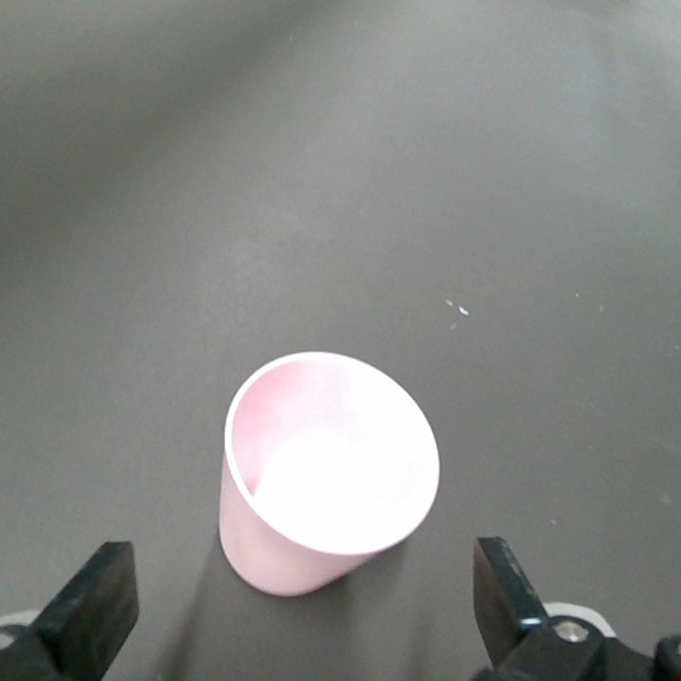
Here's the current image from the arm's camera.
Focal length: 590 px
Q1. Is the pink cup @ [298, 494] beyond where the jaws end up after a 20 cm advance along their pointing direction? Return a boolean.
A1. False

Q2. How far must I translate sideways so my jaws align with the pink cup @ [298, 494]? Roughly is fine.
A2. Left 1 cm.

